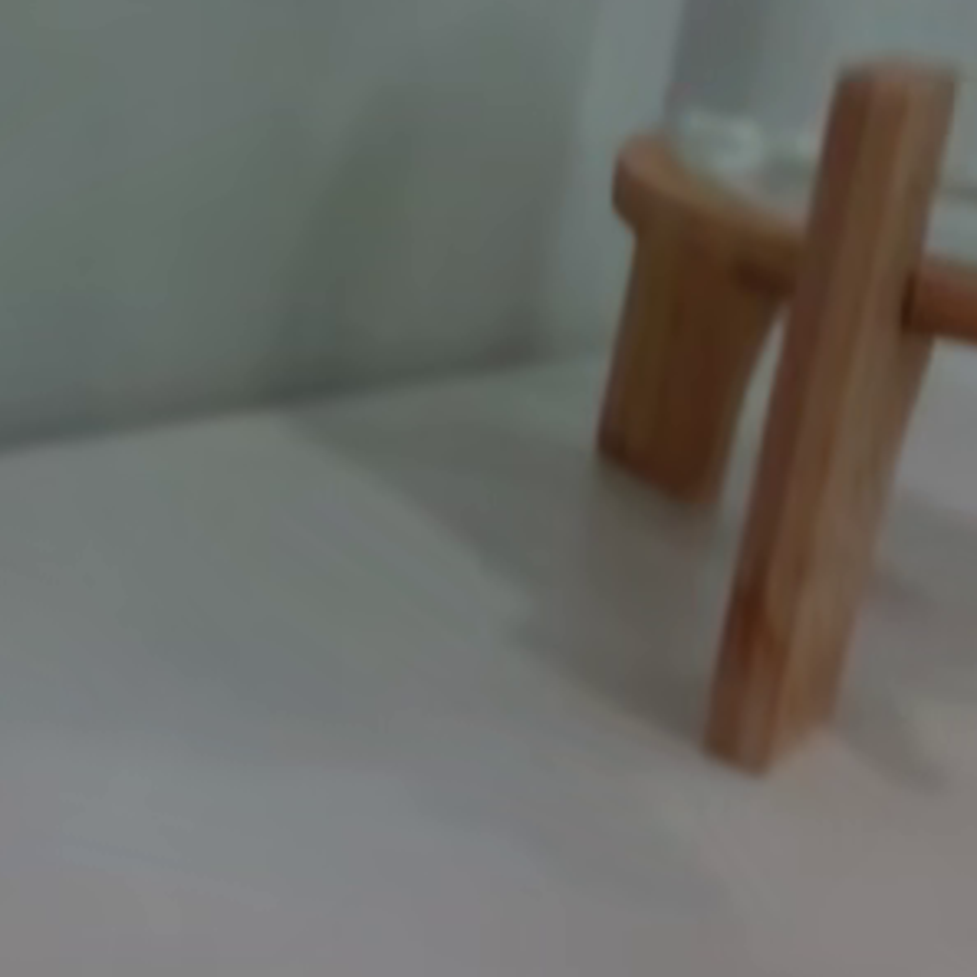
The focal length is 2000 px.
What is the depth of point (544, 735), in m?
0.41
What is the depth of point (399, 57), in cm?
55.5
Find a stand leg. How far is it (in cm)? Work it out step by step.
Pixel: (850, 356)
Endpoints: (769, 766), (913, 67)
Span in pixels = √((913 − 769)² + (766 − 67)²) = 714 px
True span ≈ 14.1 cm
Depth = focal length × true span / span in pixels = 2000 × 14.1 / 714 = 39.5 cm
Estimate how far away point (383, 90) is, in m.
0.55
